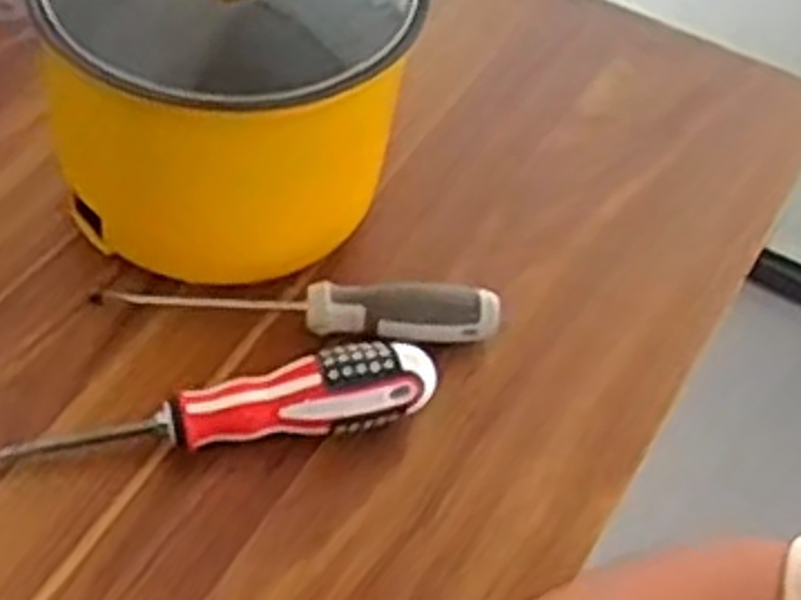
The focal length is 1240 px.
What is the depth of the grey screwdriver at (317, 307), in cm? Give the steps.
Opposite edges: (91, 302), (500, 302)
True span across the view: about 18.9 cm
Apparent span = 500 - 91 = 409 px
Depth = focal length * true span / apparent span = 1240 * 18.9 / 409 = 57.3 cm
